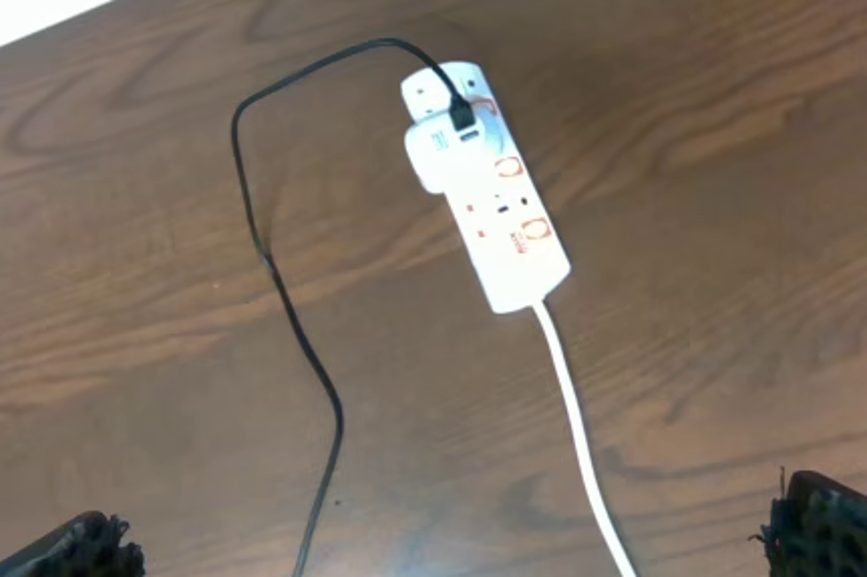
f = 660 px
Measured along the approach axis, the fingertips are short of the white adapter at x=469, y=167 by 0.407 m.
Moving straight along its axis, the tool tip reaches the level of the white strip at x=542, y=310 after 0.374 m.
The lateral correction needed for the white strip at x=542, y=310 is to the right.
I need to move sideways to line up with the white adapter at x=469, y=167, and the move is 0.029 m right.
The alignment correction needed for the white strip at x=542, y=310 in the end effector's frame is 0.084 m right and 0.135 m down.
